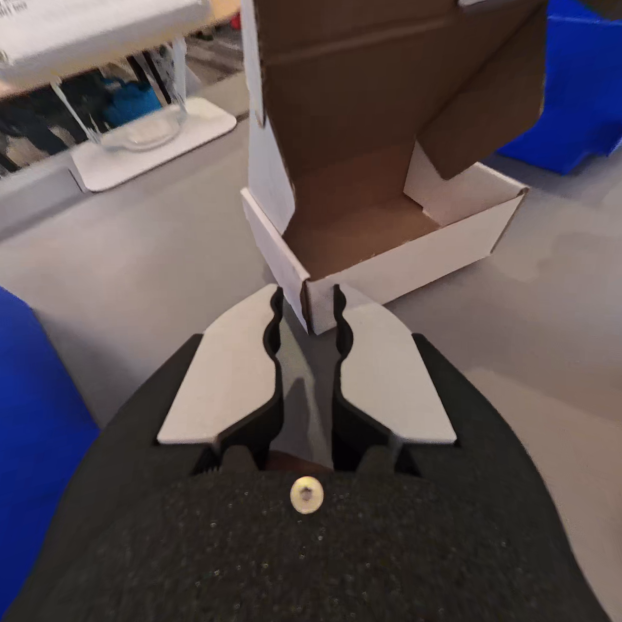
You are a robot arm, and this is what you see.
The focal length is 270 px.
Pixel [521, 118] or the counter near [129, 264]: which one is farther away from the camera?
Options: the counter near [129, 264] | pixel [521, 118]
the counter near [129, 264]
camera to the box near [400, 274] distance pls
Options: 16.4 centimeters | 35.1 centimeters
16.4 centimeters
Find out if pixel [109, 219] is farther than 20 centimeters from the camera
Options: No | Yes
Yes
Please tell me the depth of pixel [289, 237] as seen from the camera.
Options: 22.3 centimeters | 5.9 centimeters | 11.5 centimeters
22.3 centimeters
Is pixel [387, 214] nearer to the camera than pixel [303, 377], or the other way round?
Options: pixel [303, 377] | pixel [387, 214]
pixel [303, 377]
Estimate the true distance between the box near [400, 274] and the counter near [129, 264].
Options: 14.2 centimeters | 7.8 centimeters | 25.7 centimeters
25.7 centimeters
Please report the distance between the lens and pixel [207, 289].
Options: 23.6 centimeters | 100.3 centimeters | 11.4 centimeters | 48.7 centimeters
23.6 centimeters
